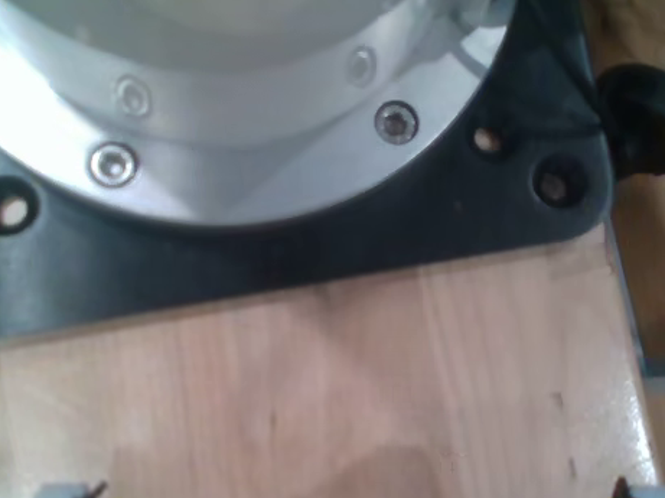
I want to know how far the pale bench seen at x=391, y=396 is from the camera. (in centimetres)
18.1
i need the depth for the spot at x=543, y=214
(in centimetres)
18.4
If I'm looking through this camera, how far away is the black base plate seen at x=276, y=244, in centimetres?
16.2
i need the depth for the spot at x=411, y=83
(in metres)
0.140
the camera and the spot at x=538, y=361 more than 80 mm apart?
Yep
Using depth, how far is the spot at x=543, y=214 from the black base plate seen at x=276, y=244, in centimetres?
5.9
